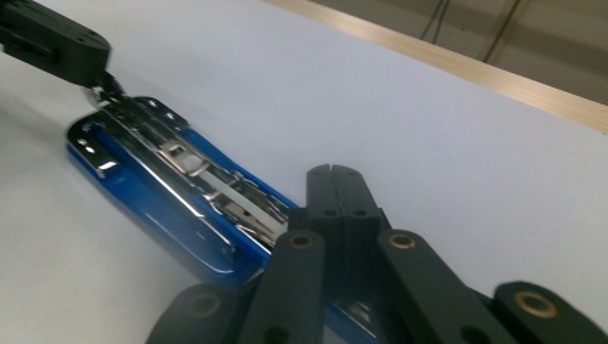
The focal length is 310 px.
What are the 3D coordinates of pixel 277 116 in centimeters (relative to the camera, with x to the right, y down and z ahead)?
(-1.8, -3.8, 21.5)

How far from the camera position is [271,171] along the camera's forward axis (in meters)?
0.179

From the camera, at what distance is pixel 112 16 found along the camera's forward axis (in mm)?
302

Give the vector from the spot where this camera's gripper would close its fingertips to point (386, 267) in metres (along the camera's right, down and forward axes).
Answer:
(0.008, 0.013, -0.048)

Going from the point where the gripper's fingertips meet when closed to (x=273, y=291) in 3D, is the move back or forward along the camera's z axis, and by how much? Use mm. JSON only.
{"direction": "back", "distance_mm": 59}

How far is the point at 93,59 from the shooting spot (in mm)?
148

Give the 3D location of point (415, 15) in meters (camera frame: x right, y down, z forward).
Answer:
(0.450, -0.631, 1.248)

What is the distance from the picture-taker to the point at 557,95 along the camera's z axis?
30.7 cm

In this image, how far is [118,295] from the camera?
0.125 metres

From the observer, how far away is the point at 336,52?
0.941 ft

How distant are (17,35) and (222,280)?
0.461ft

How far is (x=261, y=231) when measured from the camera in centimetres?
11.5

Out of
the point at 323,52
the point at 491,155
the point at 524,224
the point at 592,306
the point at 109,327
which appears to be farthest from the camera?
the point at 323,52

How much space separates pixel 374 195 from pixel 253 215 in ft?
0.262

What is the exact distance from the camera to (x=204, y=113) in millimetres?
210

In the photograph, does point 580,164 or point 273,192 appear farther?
point 580,164

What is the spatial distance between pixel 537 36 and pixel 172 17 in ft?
4.233

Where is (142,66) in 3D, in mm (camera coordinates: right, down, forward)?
(-127, -83, 244)

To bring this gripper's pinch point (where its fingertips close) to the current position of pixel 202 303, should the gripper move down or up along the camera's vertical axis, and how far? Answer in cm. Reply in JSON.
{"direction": "down", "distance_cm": 1.6}

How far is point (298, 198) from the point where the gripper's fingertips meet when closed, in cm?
5.7

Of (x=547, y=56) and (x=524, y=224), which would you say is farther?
(x=547, y=56)

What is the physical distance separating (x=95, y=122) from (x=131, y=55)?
12.4 cm

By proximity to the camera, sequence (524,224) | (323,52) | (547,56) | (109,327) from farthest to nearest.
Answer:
(547,56), (323,52), (524,224), (109,327)

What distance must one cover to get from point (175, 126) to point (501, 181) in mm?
194

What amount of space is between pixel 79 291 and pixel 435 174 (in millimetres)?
188

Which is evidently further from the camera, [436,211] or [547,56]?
[547,56]

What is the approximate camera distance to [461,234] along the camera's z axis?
160 millimetres
